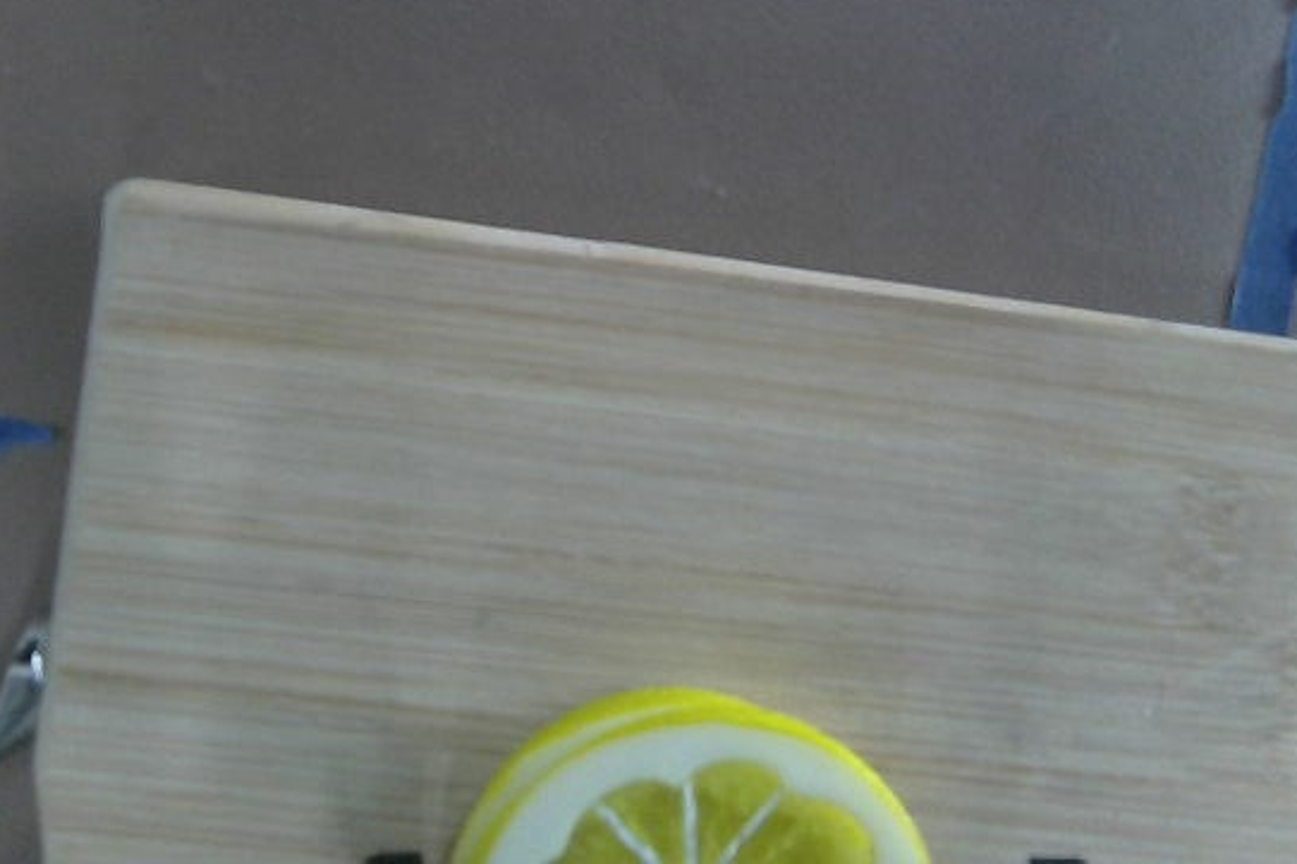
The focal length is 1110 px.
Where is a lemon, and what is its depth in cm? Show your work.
Position in the image: (654, 774)
Opposite edges: (498, 776), (877, 776)
Size in the image = 877 - 498 = 379 px
True size ≈ 4.9 cm
Distance = focal length * true size / size in the image = 1110 * 4.9 / 379 = 14.4 cm
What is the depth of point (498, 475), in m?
0.149
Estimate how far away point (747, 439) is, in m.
0.151
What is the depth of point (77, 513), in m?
0.145
